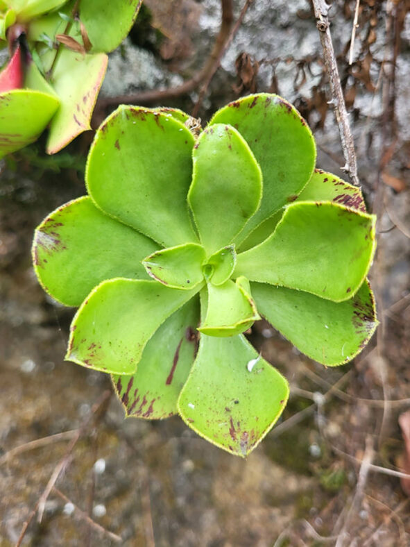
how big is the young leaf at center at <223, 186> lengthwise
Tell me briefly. 5.0 centimetres or so.
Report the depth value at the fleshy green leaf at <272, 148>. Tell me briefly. Around 26.5 centimetres.
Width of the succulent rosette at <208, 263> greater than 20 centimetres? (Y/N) N
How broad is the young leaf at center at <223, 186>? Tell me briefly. roughly 2.8 centimetres
